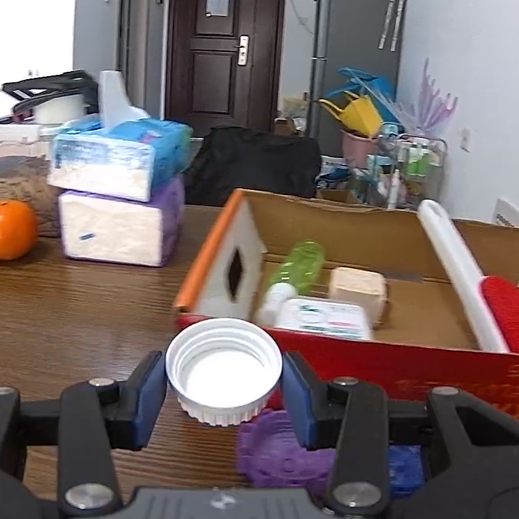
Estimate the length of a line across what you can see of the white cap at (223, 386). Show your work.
Actual size ~ 3.4 cm
Endpoints: (223, 318), (223, 425)
Apparent size = 425 - 318 = 107 px
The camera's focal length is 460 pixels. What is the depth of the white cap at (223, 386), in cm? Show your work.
Depth = focal length * actual size / apparent size = 460 * 3.4 / 107 = 14.6 cm
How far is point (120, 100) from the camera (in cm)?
43.3
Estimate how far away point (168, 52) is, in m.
4.369
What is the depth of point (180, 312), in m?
0.230
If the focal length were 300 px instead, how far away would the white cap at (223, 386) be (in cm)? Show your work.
Depth = focal length * actual size / apparent size = 300 * 3.4 / 107 = 9.5 cm
